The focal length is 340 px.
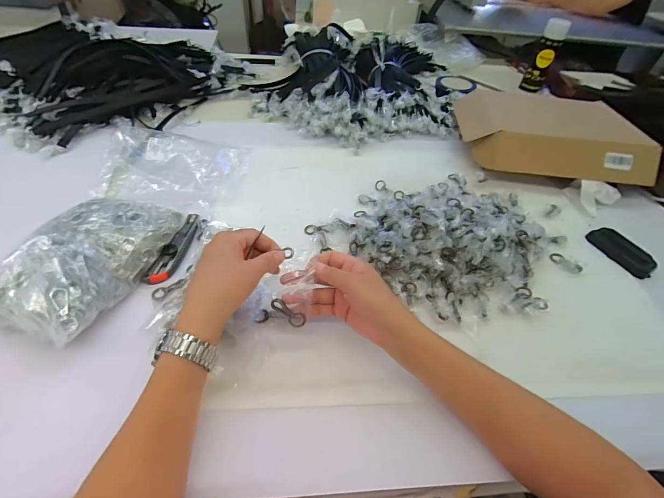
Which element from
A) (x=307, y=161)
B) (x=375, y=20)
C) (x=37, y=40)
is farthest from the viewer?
(x=375, y=20)

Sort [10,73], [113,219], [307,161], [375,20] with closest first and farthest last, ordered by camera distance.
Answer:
[113,219], [307,161], [10,73], [375,20]

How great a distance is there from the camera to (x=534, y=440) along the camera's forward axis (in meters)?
0.324

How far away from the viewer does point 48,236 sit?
447 mm

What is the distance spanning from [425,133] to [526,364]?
611mm

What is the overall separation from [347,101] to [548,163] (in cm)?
45.1

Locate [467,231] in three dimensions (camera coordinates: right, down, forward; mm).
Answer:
(205, -27, 515)

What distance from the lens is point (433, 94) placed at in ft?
2.838

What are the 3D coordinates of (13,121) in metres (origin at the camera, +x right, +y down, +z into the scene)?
(-0.690, -0.277, 0.753)

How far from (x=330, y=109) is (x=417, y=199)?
37.7 centimetres

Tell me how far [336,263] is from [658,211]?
0.745 m

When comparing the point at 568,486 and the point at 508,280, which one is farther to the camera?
the point at 508,280

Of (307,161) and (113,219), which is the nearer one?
(113,219)

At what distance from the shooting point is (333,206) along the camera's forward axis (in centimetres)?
65.3

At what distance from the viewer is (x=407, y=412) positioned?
392mm

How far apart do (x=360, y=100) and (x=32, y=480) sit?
97.8cm

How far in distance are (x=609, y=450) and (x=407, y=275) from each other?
29.0 centimetres

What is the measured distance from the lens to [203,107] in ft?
2.918

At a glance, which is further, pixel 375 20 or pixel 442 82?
pixel 375 20

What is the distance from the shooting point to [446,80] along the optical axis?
1031mm

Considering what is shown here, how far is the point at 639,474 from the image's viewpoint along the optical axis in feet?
1.009

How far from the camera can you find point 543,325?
46.9 cm

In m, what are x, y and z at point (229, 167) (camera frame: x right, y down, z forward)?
(-0.200, -0.159, 0.673)
